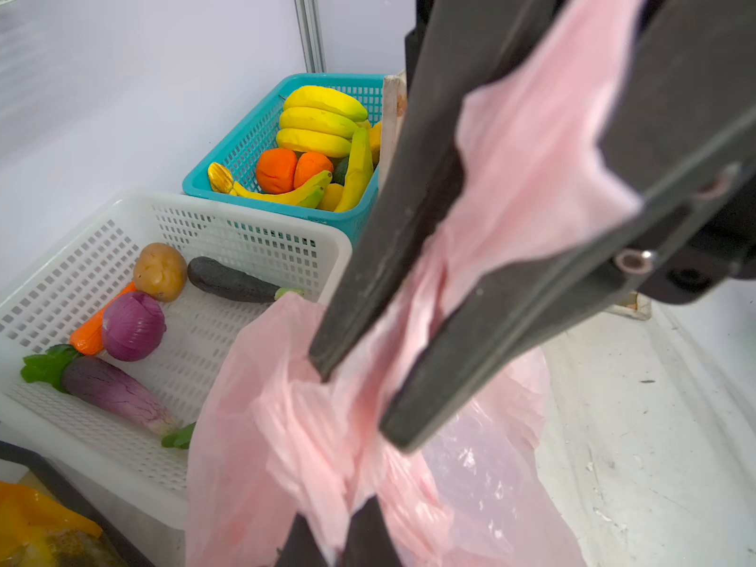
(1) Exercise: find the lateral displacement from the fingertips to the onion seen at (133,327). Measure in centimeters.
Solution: Left: 22.3 centimeters
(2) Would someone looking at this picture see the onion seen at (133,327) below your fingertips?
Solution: No
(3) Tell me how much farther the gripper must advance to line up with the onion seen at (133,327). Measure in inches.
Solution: Approximately 9.1 inches
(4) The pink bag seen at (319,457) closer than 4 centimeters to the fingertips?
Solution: Yes
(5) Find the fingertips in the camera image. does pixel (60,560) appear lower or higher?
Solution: Lower
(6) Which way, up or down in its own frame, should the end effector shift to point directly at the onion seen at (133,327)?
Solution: Down
